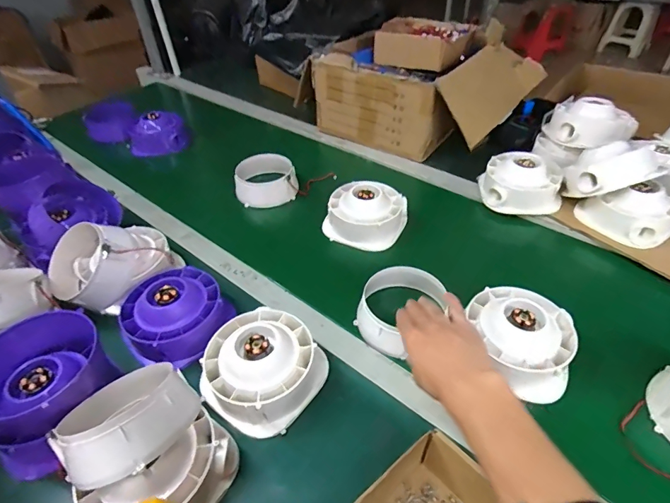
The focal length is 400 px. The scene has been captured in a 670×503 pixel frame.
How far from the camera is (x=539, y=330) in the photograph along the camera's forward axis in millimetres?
473

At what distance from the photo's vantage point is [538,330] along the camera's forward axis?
47.3 centimetres

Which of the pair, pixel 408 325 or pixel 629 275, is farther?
pixel 629 275

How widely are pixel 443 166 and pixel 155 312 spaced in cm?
62.6

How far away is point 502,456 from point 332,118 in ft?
2.61

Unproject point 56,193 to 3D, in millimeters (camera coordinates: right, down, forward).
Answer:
(-519, -107, 737)

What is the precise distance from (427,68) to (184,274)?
0.69 metres

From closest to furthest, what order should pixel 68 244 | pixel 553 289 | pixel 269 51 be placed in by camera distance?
pixel 68 244, pixel 553 289, pixel 269 51

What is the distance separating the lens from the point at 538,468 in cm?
25.3

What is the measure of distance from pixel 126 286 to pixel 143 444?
0.939ft

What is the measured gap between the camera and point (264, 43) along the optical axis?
96.5 cm

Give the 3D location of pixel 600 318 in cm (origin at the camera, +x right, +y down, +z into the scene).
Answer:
(47.3, 12.0, 70.5)

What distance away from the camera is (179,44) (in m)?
1.22

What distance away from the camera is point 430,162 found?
0.86 metres

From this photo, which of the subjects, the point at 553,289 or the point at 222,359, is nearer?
the point at 222,359

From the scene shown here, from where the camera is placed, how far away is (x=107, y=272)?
0.54 metres

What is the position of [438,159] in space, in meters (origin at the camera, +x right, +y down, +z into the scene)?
(0.223, -0.199, 0.852)

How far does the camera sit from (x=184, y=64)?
1.33 metres

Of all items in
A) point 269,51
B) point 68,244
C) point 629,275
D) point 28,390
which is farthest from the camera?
point 269,51

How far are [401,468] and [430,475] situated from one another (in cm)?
3.0

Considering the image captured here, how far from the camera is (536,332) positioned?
472 millimetres

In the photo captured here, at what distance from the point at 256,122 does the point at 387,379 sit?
112.4cm

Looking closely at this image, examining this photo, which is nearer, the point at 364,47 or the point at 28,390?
the point at 28,390
